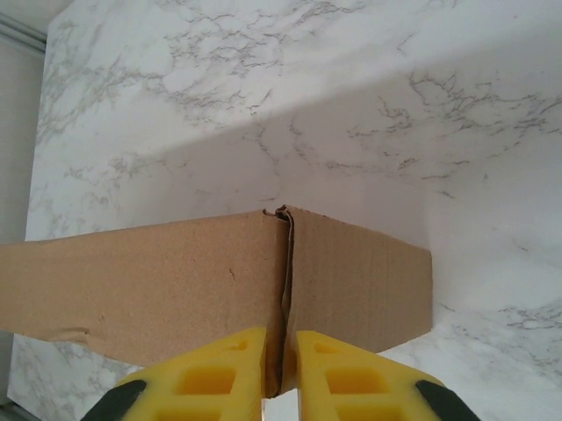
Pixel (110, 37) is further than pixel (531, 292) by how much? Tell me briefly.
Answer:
Relative to the camera, pixel (110, 37) is deeper than pixel (531, 292) by 33.2 cm.
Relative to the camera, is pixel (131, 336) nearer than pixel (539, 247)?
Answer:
Yes.
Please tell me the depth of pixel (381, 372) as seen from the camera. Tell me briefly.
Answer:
The camera sees pixel (381, 372) at a depth of 6.7 cm.
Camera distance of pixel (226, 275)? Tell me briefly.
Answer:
The distance between the lens and pixel (226, 275) is 11.0 cm.
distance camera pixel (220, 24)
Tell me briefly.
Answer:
Pixel (220, 24) sits 36.9 cm from the camera.
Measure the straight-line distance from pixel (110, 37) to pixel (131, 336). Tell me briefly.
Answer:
The straight-line distance between pixel (110, 37) and pixel (131, 336) is 52.9 cm.
